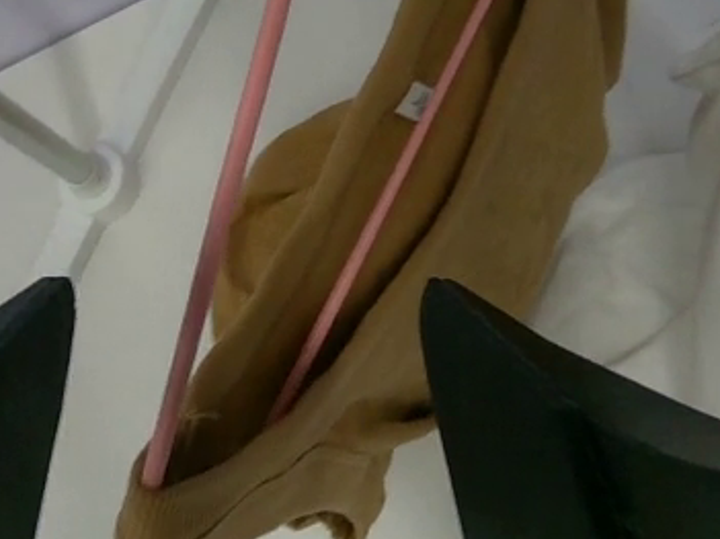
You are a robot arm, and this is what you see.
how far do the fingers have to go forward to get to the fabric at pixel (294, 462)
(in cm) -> The fabric at pixel (294, 462) is 0.6 cm ahead.
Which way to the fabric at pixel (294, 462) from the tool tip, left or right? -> Hmm, right.
